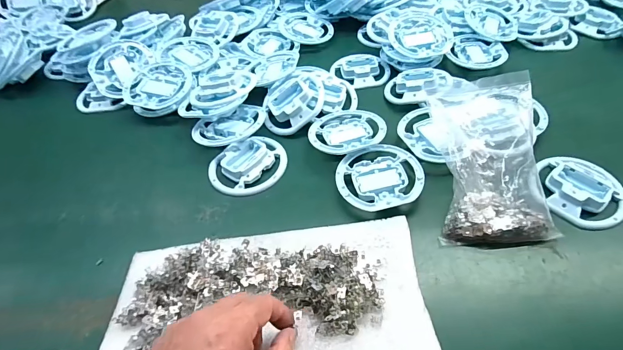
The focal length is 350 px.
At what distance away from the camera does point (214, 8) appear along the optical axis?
29.17 inches

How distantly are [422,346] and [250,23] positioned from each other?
661 mm

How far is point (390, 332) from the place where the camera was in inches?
12.50

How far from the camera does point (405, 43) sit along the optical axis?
56.5cm

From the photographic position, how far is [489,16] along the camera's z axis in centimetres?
65.2

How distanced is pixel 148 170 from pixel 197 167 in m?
0.073

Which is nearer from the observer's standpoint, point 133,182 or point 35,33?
point 133,182

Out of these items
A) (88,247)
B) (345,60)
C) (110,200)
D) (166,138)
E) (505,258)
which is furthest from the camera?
(345,60)

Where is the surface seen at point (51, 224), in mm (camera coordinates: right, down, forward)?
(-326, 62, 475)

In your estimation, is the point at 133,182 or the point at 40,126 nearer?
the point at 133,182

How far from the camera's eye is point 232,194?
18.19 inches

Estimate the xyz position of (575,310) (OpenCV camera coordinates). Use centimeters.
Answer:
(25.6, 13.1, 31.9)

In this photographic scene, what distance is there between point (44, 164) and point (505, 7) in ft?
2.819

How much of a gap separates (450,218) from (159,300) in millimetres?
316

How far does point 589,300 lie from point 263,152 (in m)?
0.403

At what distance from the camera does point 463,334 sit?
321 millimetres

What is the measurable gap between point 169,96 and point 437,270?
18.71 inches

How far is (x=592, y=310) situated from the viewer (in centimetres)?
31.5

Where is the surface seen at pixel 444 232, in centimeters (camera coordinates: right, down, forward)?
(15.2, 6.5, 38.3)

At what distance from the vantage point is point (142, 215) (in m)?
0.466

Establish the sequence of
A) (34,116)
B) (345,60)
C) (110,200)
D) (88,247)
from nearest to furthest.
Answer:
(88,247)
(110,200)
(345,60)
(34,116)

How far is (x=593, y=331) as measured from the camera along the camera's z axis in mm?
304
